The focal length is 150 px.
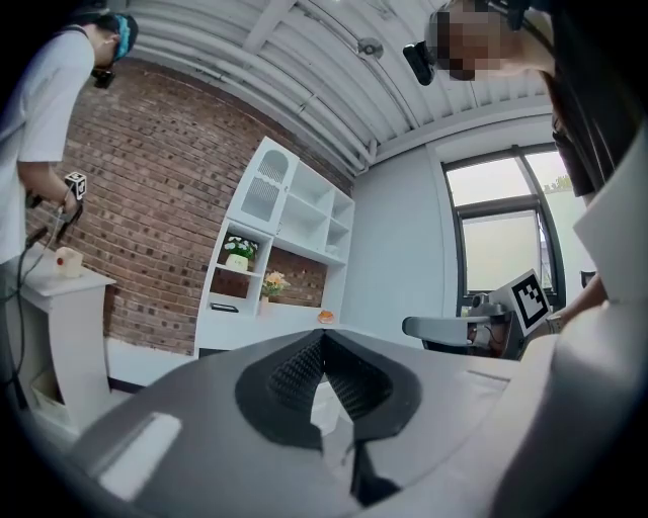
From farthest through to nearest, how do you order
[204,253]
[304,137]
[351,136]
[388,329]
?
[304,137] → [351,136] → [388,329] → [204,253]

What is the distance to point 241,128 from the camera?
1032 millimetres

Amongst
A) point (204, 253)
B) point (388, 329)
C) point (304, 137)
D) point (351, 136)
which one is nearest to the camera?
point (204, 253)

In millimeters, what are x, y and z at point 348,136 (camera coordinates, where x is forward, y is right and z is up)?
(1338, 256, 1239)

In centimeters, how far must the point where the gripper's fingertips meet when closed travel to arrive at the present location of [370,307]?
142.2

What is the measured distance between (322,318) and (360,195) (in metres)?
1.609

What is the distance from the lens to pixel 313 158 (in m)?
1.607

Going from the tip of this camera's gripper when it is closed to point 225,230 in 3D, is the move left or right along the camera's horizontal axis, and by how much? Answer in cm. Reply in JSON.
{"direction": "left", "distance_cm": 52.7}

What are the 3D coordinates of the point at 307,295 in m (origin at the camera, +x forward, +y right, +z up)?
(1.424, -0.160, -0.387)

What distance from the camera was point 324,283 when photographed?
158.4 cm

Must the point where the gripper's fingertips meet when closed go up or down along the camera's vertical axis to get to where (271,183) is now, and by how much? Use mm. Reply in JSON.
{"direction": "up", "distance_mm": 516}

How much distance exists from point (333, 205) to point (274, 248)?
2.491ft

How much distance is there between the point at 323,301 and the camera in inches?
55.45

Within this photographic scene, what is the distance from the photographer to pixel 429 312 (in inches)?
39.99

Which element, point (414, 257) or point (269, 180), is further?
point (414, 257)

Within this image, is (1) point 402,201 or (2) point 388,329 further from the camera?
(1) point 402,201

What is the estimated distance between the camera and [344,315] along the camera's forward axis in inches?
61.21

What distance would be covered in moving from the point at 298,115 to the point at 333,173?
2.665ft

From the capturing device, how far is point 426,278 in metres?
1.113

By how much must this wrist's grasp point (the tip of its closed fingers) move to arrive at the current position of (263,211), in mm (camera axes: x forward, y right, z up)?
(751, -368, 314)

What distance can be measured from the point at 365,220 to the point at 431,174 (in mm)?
901

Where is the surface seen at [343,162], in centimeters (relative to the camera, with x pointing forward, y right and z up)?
(172.6, 24.4, 116.2)

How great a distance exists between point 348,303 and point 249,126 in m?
2.006

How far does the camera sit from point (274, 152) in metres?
0.926

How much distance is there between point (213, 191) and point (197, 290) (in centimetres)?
70.1

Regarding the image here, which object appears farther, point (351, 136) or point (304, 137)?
point (304, 137)

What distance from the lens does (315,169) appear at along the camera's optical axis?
161.5 centimetres
